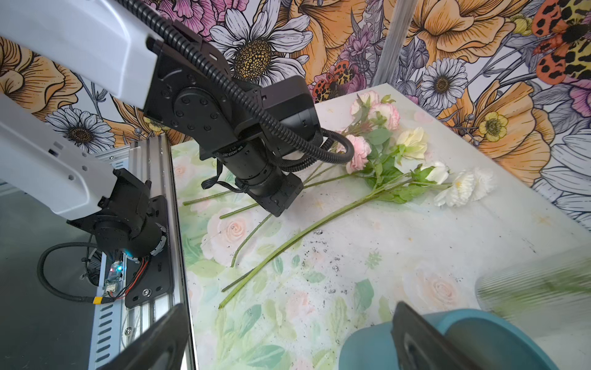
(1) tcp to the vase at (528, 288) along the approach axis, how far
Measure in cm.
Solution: 12.3
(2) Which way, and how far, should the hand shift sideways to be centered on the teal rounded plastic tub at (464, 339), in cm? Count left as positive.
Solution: -12.0
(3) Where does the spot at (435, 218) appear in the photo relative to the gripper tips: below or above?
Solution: above
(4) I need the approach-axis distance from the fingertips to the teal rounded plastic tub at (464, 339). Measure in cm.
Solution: 2.2
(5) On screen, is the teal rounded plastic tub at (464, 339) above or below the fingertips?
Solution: below
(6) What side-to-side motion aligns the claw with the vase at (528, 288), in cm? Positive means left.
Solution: -31.1
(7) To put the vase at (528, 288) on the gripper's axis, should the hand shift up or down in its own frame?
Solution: down
